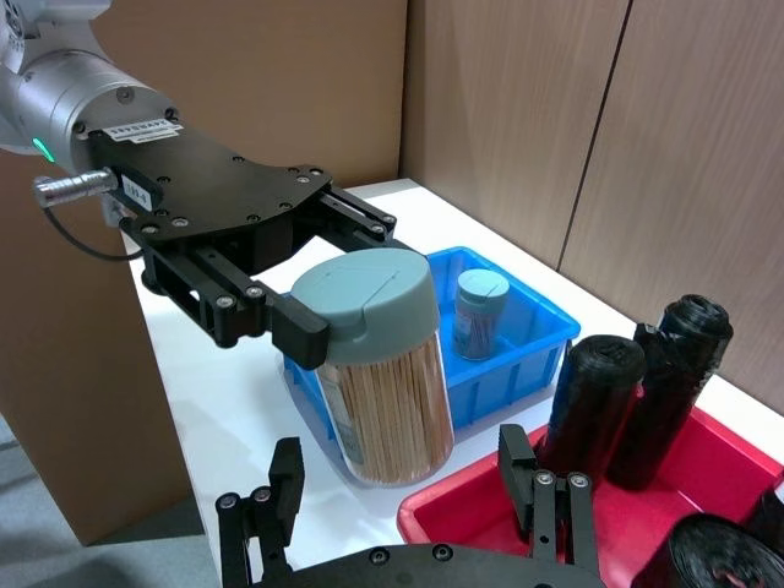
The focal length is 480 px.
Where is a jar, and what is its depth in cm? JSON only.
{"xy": [382, 385], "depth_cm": 16.0}
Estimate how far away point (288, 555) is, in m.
0.33
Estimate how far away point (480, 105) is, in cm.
69.9
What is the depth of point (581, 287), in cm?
62.9
